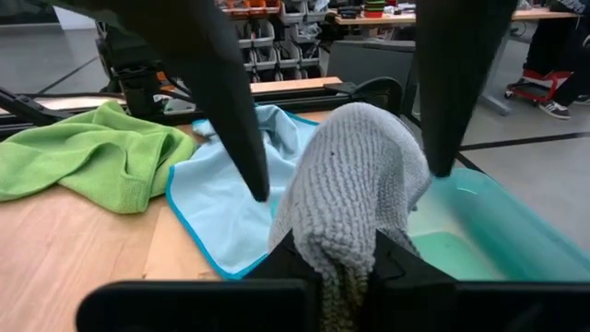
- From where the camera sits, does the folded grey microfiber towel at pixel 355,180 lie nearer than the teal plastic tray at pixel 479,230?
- yes
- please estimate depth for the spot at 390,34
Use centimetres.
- 213.5 centimetres
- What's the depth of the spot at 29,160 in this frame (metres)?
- 0.383 metres
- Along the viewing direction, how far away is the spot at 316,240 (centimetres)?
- 7.4 centimetres
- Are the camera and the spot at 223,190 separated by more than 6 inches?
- yes
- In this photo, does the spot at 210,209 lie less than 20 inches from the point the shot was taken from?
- yes
